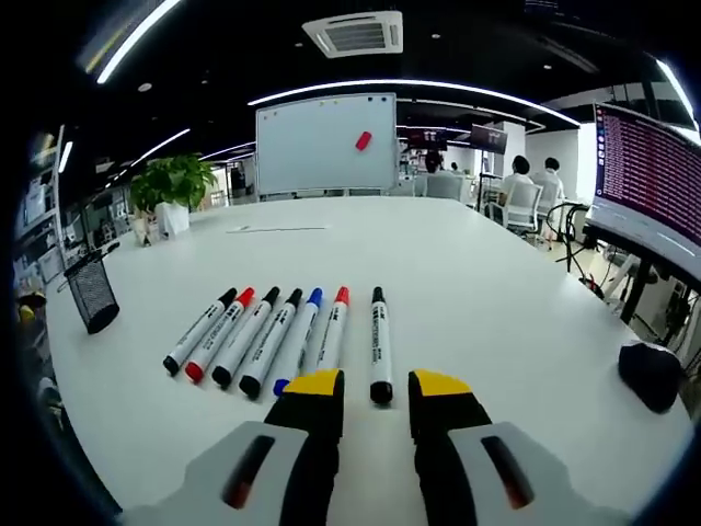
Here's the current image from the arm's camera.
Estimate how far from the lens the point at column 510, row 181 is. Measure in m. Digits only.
2.078

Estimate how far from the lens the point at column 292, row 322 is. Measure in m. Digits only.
0.198

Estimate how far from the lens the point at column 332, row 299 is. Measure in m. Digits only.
0.242

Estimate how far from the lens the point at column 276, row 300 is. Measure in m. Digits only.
0.239

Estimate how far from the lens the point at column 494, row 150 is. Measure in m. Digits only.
2.628

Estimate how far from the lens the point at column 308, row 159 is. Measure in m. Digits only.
1.253

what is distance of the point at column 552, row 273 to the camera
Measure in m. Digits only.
0.279

